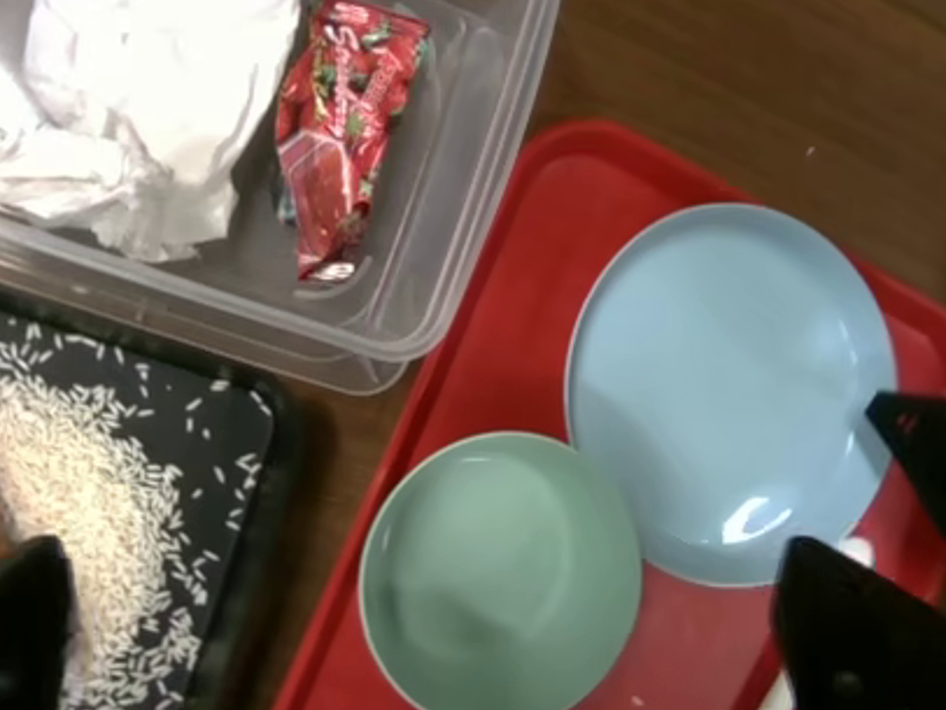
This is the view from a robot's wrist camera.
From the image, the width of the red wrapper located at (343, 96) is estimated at 47 millimeters.
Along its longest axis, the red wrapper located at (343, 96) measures 111 millimeters.
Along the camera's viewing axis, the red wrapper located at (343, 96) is 328 millimeters out.
